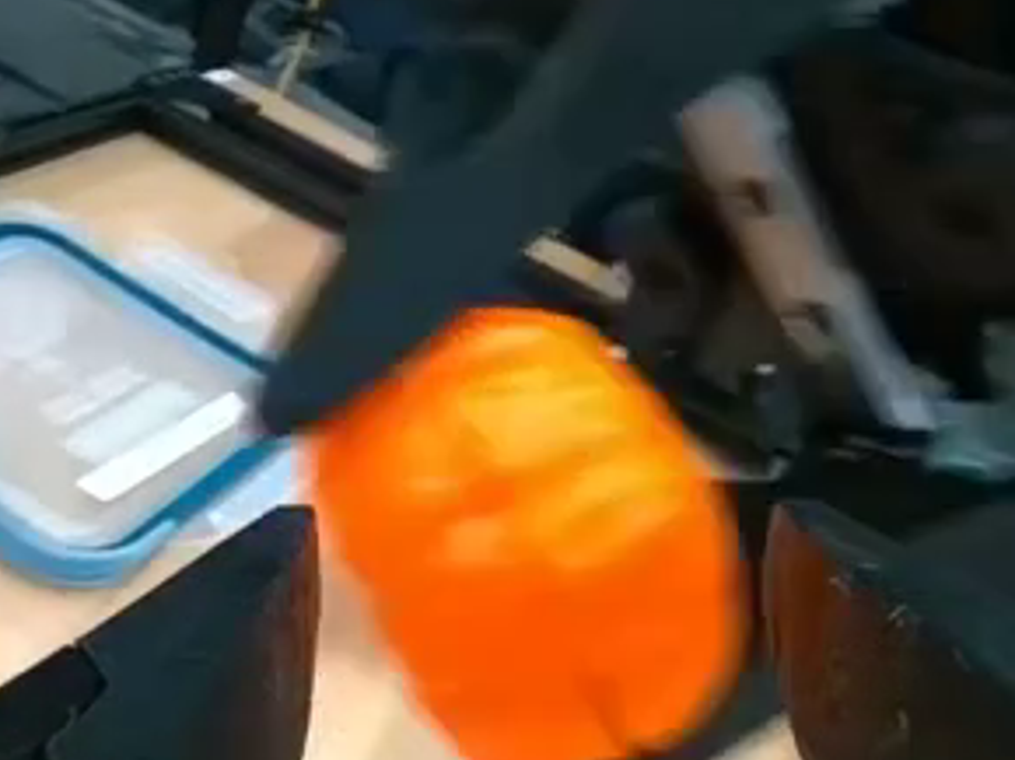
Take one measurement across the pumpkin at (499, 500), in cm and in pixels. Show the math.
True size ≈ 4.4 cm
Opposite edges: (397, 366), (680, 736)
Size in the image = √((680 − 397)² + (736 − 366)²) = 466 px
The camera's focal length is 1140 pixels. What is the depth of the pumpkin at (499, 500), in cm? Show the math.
Depth = focal length × true size ÷ size in the image = 1140 × 4.4 ÷ 466 = 10.8 cm
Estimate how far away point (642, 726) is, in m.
0.11
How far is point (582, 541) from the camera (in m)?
0.10
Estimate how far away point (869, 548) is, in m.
0.09
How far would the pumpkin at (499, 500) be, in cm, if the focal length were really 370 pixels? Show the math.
Depth = focal length × true size ÷ size in the image = 370 × 4.4 ÷ 466 = 3.5 cm
